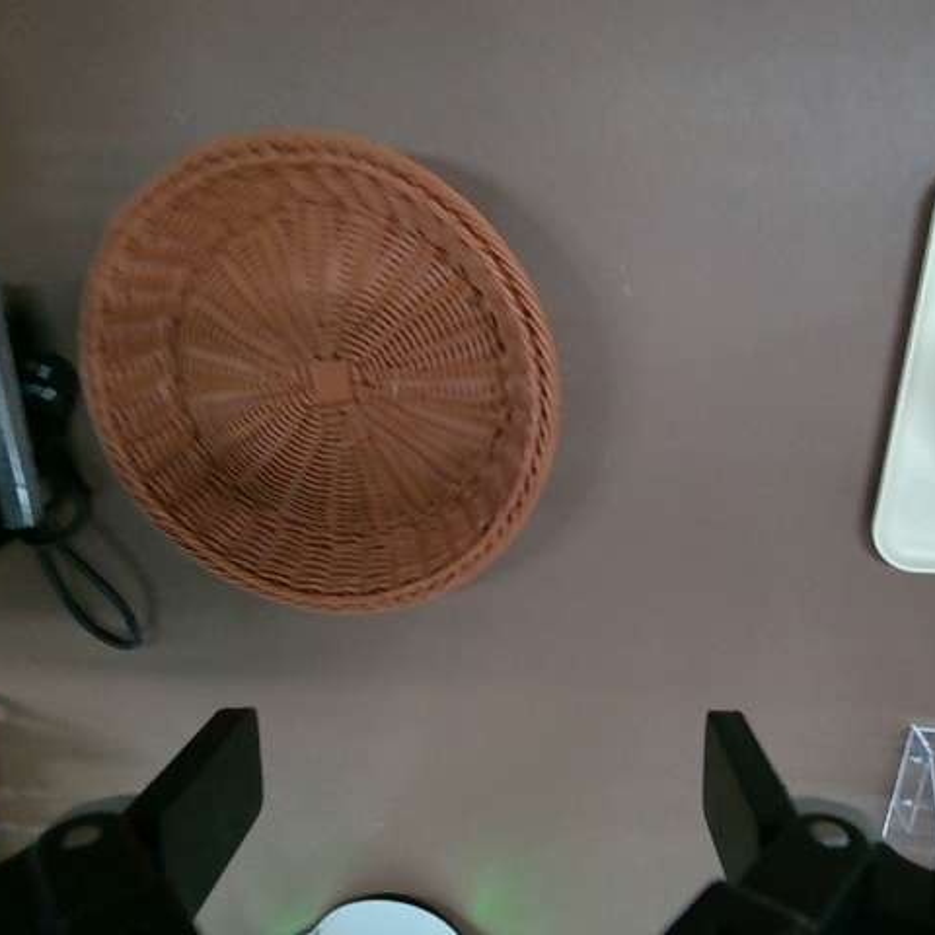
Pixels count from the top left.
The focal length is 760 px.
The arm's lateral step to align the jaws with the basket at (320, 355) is 13.2 cm to the left.
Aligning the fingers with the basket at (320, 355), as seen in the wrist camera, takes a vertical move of 7.6 cm up.
